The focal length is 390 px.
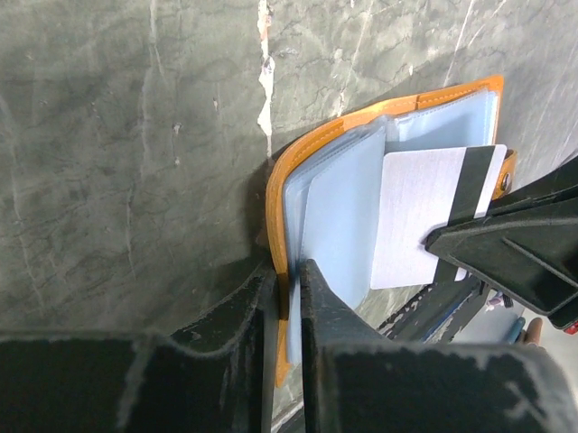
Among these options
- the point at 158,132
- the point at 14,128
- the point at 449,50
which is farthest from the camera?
the point at 449,50

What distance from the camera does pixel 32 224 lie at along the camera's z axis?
90 mm

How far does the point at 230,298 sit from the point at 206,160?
0.041 metres

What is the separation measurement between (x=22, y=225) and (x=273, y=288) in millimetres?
64

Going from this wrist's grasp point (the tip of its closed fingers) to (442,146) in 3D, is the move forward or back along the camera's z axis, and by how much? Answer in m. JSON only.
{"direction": "forward", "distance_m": 0.028}

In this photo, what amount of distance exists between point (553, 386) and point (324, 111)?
12.5 centimetres

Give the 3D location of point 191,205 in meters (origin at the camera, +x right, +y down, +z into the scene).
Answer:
(-0.029, -0.003, 0.118)

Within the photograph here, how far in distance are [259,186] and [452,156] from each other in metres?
0.087

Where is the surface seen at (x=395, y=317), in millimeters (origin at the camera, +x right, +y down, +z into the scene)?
(75, 71, 271)

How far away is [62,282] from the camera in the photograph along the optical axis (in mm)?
100

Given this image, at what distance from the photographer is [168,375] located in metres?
0.039

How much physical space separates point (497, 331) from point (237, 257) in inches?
24.10

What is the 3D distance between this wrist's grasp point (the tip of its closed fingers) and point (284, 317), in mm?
22

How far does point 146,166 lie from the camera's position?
10.4 cm

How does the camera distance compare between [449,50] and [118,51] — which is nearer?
[118,51]

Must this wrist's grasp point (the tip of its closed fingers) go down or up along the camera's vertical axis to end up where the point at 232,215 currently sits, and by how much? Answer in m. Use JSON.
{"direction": "up", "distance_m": 0.019}

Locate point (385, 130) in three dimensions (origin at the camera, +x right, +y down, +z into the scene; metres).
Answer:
(0.040, -0.036, 0.160)

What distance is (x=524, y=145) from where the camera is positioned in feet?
1.129

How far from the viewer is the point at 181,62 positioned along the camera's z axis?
0.328 feet

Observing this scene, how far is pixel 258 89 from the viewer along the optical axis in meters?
0.120

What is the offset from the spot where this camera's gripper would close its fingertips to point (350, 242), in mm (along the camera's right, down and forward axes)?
(26, -7, 21)

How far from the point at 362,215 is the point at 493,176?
0.207 ft

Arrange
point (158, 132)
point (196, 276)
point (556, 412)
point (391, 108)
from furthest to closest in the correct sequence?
point (391, 108), point (196, 276), point (158, 132), point (556, 412)

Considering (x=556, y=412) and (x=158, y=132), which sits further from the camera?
(x=158, y=132)

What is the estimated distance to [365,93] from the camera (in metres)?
0.156

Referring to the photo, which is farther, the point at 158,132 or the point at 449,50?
the point at 449,50

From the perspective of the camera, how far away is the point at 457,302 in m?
0.364
